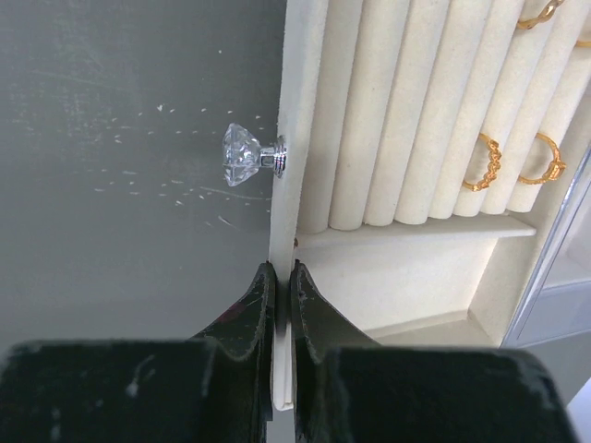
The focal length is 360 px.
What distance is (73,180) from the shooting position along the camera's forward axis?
0.20 metres

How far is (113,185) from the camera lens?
0.20 m

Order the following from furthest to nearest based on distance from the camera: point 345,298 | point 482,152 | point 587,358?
point 587,358, point 345,298, point 482,152

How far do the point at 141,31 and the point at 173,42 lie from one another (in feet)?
0.05

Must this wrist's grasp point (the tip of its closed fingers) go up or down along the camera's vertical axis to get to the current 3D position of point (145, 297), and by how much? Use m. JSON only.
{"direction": "down", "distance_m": 0.031}

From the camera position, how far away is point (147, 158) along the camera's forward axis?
20.1cm

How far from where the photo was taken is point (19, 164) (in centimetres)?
18.6

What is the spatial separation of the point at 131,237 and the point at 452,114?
0.20m

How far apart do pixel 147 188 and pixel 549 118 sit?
23.0 centimetres

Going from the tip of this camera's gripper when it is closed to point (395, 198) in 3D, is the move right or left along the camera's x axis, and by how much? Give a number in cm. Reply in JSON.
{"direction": "right", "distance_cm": 5.8}

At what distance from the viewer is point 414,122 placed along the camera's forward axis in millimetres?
177

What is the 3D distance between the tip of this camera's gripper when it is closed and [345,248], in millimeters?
68

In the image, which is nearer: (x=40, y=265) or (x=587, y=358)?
(x=40, y=265)

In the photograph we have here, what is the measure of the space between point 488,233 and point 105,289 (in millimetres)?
248

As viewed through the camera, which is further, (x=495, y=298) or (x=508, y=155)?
(x=495, y=298)

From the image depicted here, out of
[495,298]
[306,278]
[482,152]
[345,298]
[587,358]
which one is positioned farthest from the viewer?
[587,358]

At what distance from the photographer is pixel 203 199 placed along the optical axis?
0.732ft

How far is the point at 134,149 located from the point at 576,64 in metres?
0.24

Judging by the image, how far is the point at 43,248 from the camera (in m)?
0.21

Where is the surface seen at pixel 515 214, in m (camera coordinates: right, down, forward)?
(0.143, -0.007, 0.233)

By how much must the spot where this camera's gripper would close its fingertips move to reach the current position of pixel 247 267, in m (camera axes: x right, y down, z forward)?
(-0.030, 0.010, 0.110)

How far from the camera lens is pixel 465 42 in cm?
16.4

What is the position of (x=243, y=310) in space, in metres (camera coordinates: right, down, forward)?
(-0.014, 0.023, 0.095)

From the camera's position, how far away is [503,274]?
24.7cm

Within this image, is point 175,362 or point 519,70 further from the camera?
point 519,70

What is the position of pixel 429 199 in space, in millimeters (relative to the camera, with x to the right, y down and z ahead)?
(75, -14, 201)
